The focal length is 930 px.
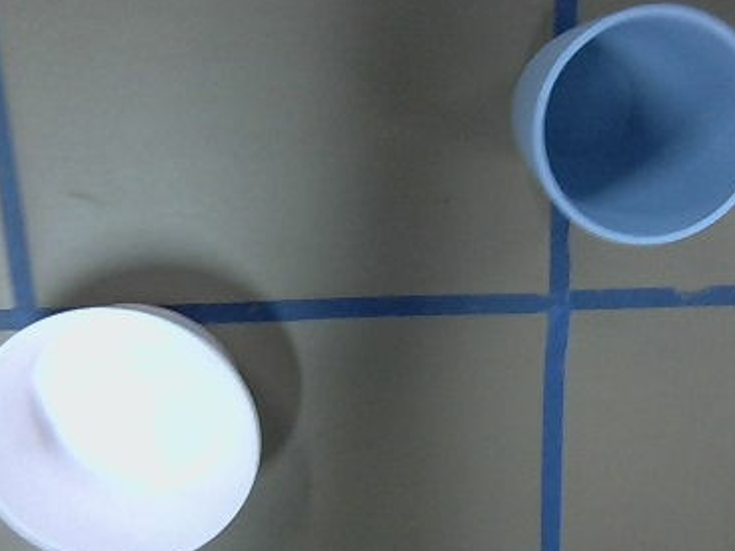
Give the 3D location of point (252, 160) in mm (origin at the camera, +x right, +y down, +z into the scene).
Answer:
(-49, -50, 405)

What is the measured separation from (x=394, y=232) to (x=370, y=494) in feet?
0.426

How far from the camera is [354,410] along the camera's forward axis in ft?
1.427

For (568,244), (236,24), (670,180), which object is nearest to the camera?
(670,180)

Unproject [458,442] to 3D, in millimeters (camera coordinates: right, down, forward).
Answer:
(43, 80, 440)

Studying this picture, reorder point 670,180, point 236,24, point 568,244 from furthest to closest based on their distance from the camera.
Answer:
point 568,244 > point 236,24 > point 670,180

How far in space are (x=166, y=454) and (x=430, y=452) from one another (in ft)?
0.406

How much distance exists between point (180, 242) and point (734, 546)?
31.0cm

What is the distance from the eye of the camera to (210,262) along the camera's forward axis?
1.365 ft

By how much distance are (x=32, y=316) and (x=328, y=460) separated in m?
0.150

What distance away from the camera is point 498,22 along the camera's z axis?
0.391 m

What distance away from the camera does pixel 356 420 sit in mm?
436

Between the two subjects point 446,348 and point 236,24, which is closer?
point 236,24

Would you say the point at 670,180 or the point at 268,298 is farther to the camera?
the point at 268,298

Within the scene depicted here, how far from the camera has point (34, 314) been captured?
423 millimetres

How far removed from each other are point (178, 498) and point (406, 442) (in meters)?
0.108

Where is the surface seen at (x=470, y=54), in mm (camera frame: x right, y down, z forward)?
(44, -94, 394)

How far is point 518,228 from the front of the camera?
1.357ft

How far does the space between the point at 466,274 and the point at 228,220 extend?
0.109 meters

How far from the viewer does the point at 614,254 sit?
417mm

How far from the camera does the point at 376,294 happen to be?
42.1cm

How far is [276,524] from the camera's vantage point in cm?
45.0
